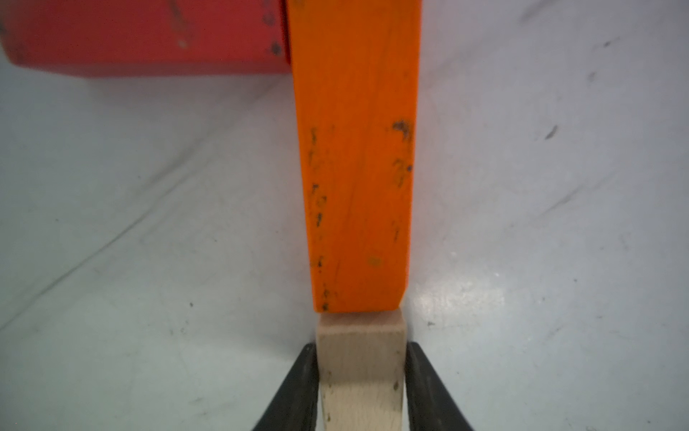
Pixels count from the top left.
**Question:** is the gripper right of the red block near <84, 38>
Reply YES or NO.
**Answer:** YES

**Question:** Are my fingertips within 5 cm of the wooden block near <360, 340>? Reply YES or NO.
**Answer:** YES

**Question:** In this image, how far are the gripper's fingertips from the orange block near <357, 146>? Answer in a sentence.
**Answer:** From the fingertips, the distance to the orange block near <357, 146> comes to 0.076 m.

